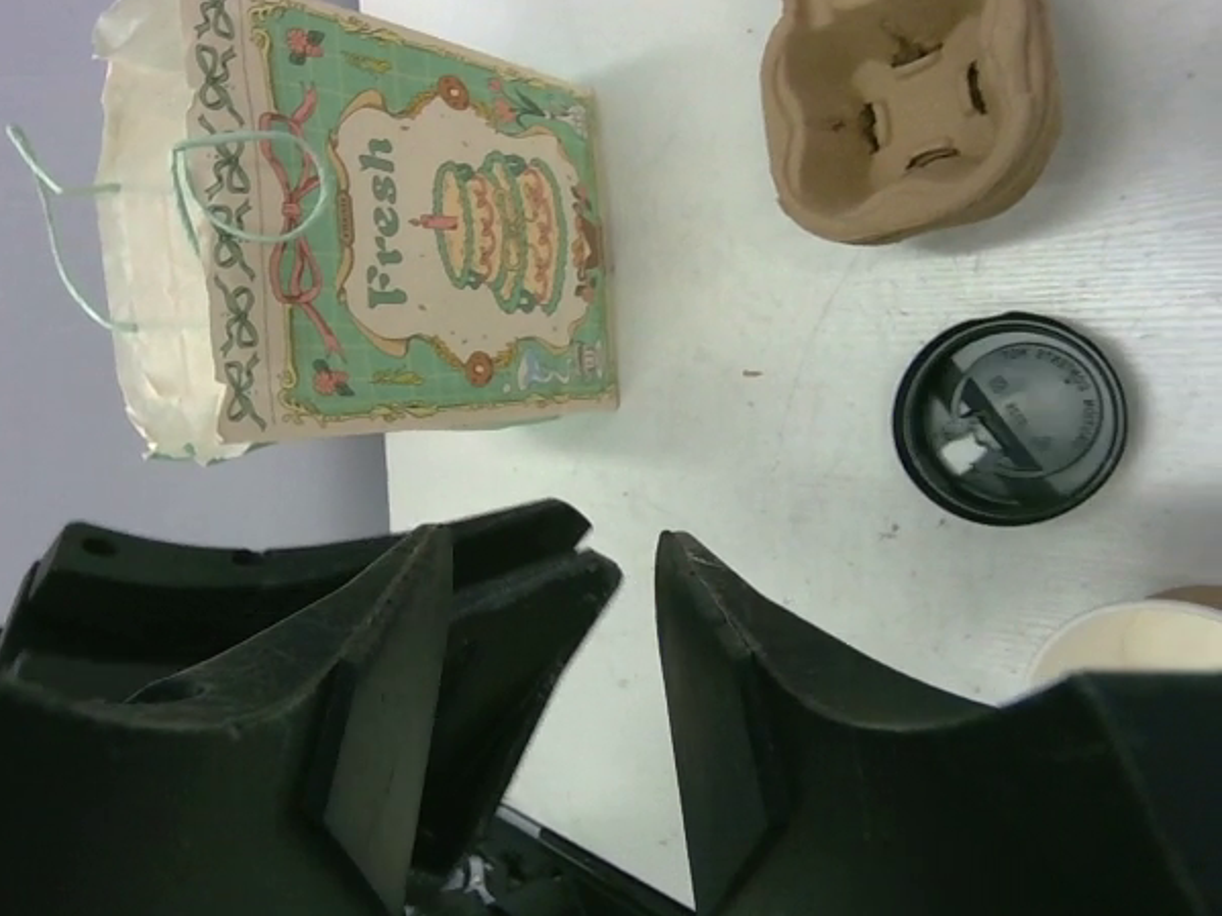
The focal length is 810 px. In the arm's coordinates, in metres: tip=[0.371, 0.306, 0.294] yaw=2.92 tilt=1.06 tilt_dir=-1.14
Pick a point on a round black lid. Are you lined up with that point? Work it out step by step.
Round black lid: at (1010, 406)
Going straight down, the gripper lands at: (1042, 448)
Gap right in the image ≈ -0.013 m
Gap up in the image ≈ 0.018 m
Image right, in the arm's axes = (cos(yaw), sin(yaw)) = (cos(2.92), sin(2.92)) = (-0.976, 0.220)
Image up, in the arm's axes = (-sin(yaw), cos(yaw)) = (-0.220, -0.976)
Move = gap right × image right + gap up × image up = -0.013 × (-0.976, 0.220) + 0.018 × (-0.220, -0.976) = (0.009, -0.020) m
Goal = tip + move = (0.371, 0.306) + (0.009, -0.020) = (0.380, 0.286) m
Distance to move = √(0.009² + (-0.020)²) = 0.022 m
Lined up (within 0.02 m)? 0.022 ≥ 0.02, so no
